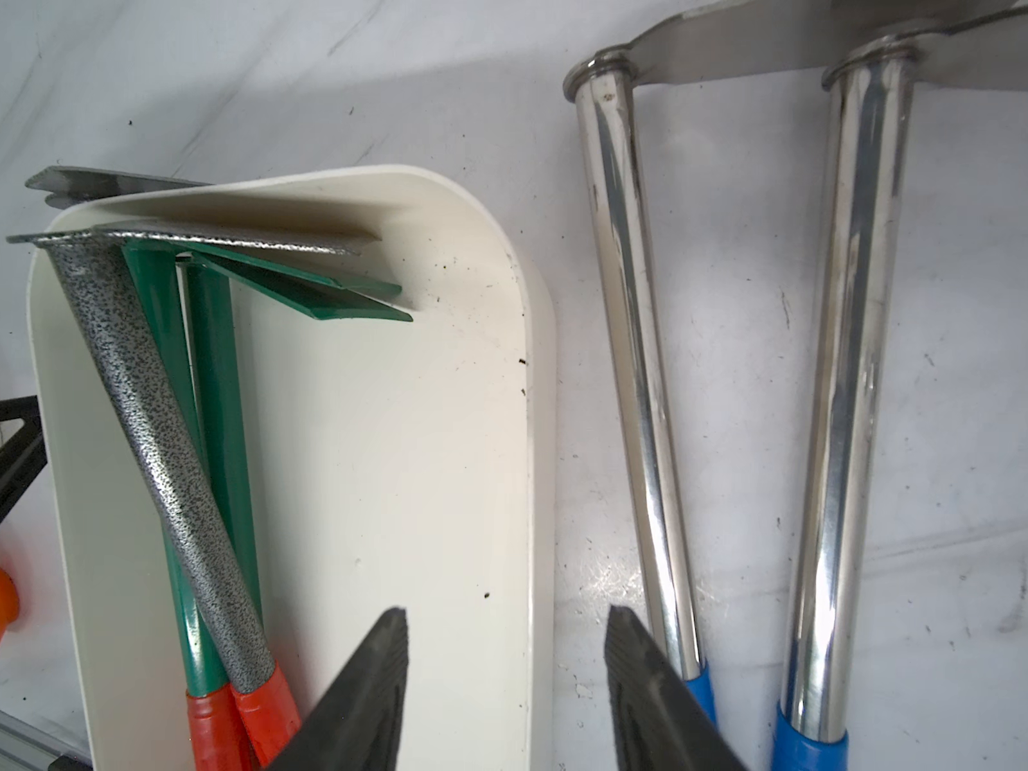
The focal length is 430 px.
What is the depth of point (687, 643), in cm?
19.0
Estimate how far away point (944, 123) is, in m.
0.16
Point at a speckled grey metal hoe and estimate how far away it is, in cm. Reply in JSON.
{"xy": [90, 266], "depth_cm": 17.2}
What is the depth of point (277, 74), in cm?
24.2
